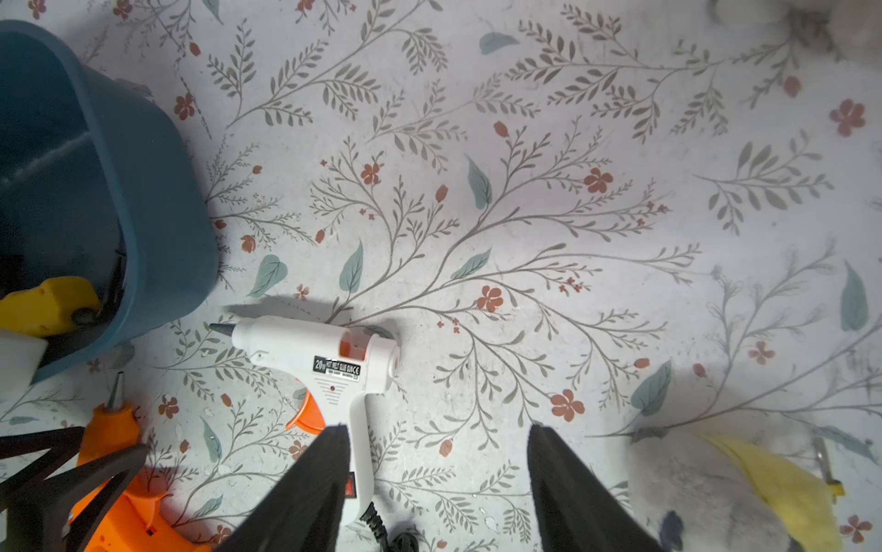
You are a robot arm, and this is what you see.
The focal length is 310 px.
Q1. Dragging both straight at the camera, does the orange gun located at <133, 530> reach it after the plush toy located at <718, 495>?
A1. yes

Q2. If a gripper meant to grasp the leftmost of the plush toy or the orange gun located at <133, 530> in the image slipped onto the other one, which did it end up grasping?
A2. the plush toy

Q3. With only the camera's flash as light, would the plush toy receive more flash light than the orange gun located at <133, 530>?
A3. yes

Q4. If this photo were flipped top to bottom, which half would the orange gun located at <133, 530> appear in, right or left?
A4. left

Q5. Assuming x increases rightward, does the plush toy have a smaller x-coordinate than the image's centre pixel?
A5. no

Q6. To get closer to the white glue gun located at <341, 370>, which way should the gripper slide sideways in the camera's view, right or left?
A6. left

